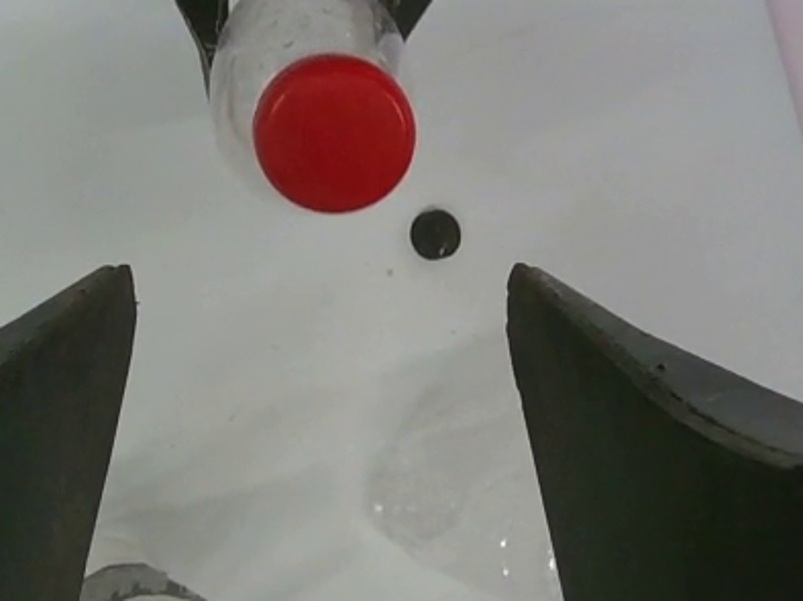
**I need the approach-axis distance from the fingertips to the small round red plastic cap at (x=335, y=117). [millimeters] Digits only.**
22

